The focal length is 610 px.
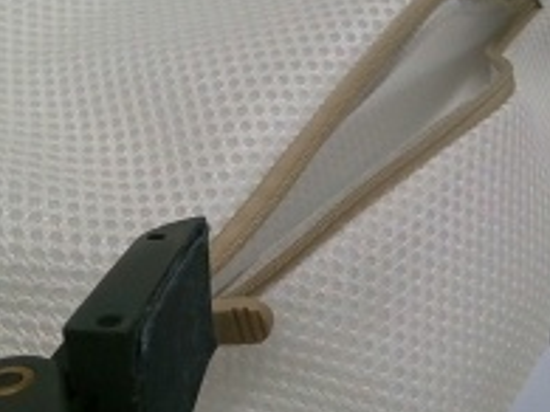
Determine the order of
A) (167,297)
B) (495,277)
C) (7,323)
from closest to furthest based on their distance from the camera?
(167,297)
(7,323)
(495,277)

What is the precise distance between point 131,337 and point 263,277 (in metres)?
0.088

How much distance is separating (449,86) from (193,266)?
6.36 inches

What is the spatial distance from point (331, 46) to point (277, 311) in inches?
3.34

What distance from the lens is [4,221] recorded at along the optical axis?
0.148m

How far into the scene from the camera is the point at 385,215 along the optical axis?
17.2 cm

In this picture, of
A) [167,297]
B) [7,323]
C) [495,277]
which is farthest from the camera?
[495,277]

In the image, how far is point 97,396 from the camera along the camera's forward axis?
0.228 feet

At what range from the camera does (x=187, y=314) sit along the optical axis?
0.089m

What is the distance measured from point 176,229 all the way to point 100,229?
0.056 m

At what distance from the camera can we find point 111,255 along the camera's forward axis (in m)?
0.145

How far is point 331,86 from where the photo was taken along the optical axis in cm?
18.2

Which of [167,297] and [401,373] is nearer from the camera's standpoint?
[167,297]

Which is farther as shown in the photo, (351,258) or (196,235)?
(351,258)

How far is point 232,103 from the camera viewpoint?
0.177 metres

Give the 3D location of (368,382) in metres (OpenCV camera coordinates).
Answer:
(0.024, 0.046, 0.154)

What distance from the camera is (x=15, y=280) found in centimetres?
14.7

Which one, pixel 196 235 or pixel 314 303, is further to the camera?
pixel 314 303

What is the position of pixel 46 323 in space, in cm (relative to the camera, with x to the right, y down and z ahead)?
(-5.2, 2.7, 14.2)

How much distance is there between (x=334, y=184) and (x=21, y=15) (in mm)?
104

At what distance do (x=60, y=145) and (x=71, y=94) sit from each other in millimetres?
18

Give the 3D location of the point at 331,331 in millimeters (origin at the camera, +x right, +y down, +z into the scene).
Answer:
(15, 32, 155)

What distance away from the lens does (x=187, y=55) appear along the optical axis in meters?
0.188
